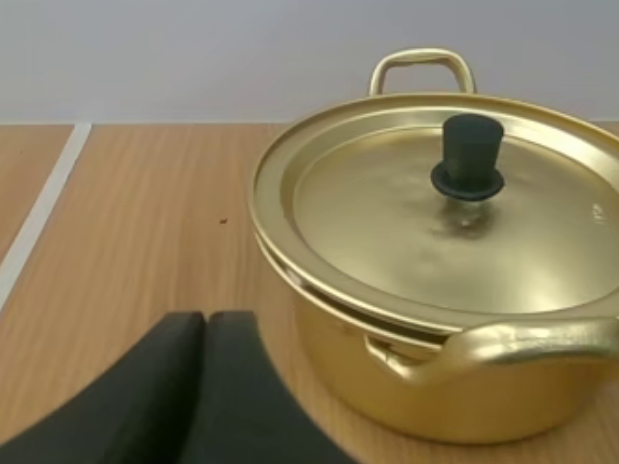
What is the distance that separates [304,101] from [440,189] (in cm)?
22.8

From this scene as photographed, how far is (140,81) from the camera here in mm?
479

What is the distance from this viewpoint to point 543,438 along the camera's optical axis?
0.282 m

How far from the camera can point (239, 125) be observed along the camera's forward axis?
49.6 cm

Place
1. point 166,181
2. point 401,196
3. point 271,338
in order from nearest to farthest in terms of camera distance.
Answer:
point 401,196
point 271,338
point 166,181

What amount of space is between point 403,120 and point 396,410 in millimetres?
140

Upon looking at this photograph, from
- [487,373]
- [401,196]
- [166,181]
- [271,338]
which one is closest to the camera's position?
[487,373]

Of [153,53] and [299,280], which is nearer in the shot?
[299,280]

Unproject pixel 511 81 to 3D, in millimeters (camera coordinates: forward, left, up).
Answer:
(479, -134, 101)

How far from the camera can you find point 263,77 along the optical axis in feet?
1.565

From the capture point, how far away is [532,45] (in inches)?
18.31

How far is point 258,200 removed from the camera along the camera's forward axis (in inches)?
11.18

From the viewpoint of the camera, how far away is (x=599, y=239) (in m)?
0.262

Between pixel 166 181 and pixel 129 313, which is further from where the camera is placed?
pixel 166 181

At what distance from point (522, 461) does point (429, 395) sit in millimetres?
53

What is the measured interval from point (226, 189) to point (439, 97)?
0.143 m

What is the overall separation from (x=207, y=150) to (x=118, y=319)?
0.164 metres

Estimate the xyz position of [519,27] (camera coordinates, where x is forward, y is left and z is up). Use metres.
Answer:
(0.458, -0.134, 0.131)

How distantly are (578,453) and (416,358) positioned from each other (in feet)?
0.284

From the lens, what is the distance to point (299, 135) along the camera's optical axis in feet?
1.065

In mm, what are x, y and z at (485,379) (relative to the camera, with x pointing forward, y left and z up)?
(239, -57, -47)

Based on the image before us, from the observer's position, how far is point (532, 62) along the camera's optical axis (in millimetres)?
472

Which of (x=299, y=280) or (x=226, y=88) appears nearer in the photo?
(x=299, y=280)
